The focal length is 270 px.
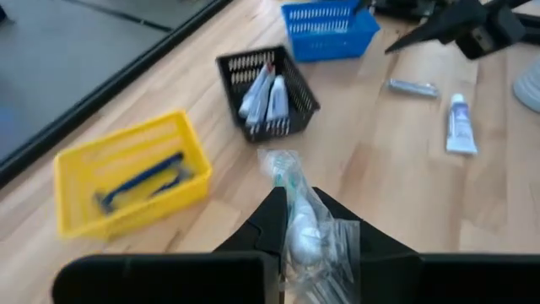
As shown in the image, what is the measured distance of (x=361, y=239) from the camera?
0.065 metres

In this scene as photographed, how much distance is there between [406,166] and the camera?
1.170 feet

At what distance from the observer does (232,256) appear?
37 mm

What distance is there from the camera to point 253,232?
69 millimetres

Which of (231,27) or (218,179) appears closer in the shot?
(218,179)

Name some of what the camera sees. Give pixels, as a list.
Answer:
- clear-wrapped toothbrush (290, 182)

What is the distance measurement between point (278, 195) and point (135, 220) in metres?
0.253

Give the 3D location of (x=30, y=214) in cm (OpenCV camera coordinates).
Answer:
(-28.8, 7.2, 32.3)

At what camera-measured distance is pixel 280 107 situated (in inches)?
15.88

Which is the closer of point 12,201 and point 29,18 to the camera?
point 12,201

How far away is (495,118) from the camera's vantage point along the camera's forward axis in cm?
40.5

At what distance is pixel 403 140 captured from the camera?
0.382m

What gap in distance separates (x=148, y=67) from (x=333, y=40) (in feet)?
1.076

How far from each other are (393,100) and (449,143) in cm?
10.6

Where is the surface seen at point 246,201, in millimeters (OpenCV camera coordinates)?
(-31, 56, 331)

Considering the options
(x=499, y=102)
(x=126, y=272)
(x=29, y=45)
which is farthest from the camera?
(x=29, y=45)

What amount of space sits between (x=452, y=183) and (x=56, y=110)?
6.767 feet

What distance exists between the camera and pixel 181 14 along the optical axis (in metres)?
2.366
